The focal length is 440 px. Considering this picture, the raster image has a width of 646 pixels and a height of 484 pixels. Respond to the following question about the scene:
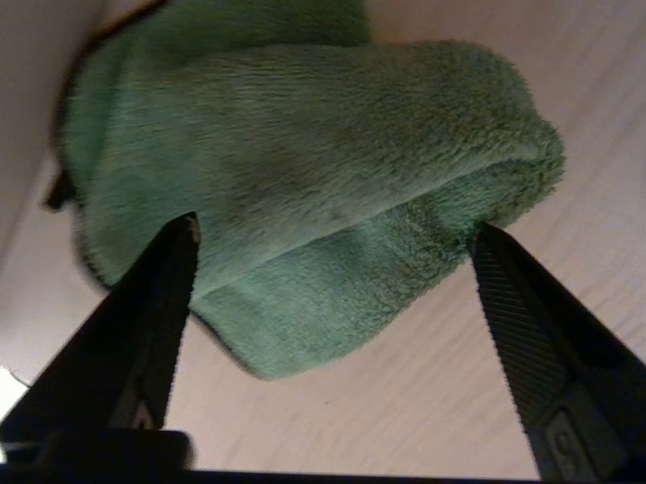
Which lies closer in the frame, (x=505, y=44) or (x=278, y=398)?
(x=505, y=44)

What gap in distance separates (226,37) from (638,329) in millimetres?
219

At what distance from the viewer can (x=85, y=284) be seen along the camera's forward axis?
0.20 m

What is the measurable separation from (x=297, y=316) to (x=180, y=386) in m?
0.10

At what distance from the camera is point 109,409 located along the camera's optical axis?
64 millimetres

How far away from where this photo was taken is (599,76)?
17.4cm

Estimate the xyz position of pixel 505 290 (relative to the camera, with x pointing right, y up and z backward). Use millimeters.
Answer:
(43, -12, -107)

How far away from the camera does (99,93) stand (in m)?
0.17

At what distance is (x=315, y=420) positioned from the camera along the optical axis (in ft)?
0.74

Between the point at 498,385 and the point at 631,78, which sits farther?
the point at 498,385

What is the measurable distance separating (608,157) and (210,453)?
0.23 m

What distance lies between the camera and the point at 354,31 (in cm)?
16.6

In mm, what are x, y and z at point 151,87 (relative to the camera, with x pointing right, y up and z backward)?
(-61, 55, -153)

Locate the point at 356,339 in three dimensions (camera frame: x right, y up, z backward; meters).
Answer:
(0.012, -0.036, -0.164)

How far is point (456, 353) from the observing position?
211 millimetres

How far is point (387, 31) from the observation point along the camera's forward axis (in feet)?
0.56

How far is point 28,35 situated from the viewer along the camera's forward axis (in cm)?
13.7

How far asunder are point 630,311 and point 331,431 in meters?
0.15

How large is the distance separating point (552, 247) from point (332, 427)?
13.6 cm

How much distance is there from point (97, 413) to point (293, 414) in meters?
0.17
